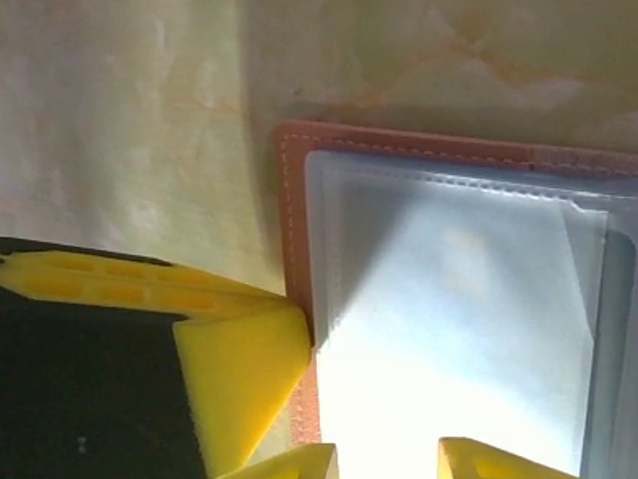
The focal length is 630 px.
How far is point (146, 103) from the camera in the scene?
0.174 metres

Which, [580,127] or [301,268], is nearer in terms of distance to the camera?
[580,127]

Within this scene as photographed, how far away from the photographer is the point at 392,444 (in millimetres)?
134

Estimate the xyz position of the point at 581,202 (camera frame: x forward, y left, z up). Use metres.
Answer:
(0.087, -0.037, 0.005)

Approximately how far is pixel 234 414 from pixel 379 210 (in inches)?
1.88

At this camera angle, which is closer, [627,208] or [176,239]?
[627,208]

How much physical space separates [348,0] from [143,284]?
7.0 centimetres

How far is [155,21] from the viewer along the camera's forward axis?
0.162 meters

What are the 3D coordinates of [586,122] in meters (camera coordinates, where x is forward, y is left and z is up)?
(0.096, -0.042, 0.019)

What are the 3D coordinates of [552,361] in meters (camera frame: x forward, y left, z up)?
(0.096, -0.036, -0.019)

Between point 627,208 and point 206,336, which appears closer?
point 627,208

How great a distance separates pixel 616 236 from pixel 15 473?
102 millimetres

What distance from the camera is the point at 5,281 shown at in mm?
118

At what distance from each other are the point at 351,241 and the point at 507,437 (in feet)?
0.147

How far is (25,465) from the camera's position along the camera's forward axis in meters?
0.109

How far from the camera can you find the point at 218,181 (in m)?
0.163

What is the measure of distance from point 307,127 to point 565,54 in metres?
0.059

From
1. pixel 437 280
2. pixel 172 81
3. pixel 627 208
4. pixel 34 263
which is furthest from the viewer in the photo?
pixel 172 81

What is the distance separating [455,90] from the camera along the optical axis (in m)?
0.110

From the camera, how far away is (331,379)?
141 mm

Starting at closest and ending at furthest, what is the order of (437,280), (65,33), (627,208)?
(627,208) → (437,280) → (65,33)

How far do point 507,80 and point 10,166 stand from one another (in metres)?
0.202

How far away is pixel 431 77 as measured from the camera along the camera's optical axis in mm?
113
